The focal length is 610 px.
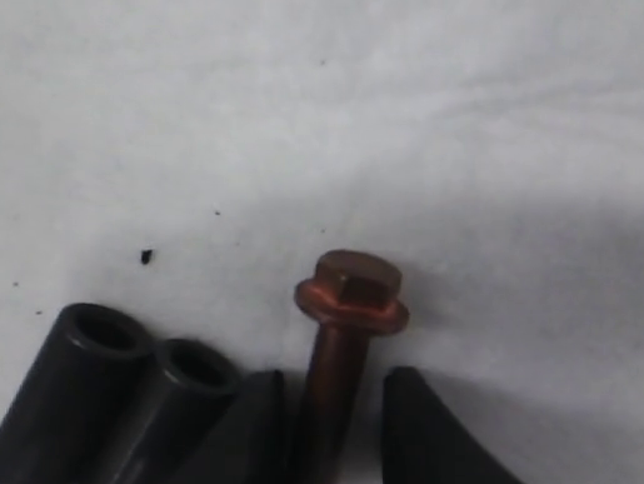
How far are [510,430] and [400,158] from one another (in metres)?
0.06

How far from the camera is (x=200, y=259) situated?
11.9 centimetres

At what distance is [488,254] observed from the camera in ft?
0.38

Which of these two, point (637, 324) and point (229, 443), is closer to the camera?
point (229, 443)

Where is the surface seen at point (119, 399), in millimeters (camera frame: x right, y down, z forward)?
(-36, 28, 112)

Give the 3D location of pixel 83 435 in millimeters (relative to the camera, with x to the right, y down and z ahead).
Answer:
(-43, 35, 112)

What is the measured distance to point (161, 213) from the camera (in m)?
0.12

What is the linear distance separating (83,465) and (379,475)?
0.184 feet

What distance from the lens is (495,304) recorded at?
0.386ft

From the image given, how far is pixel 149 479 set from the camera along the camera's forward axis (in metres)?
0.11

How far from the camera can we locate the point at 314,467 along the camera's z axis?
0.353 ft

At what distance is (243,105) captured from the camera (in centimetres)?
11.3

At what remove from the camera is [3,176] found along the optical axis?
11.7 centimetres

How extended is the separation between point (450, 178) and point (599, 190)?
0.089 feet

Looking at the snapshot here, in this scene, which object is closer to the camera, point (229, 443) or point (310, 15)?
point (229, 443)

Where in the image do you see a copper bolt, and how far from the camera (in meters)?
[344, 330], 0.101 meters

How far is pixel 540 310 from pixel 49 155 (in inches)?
3.84
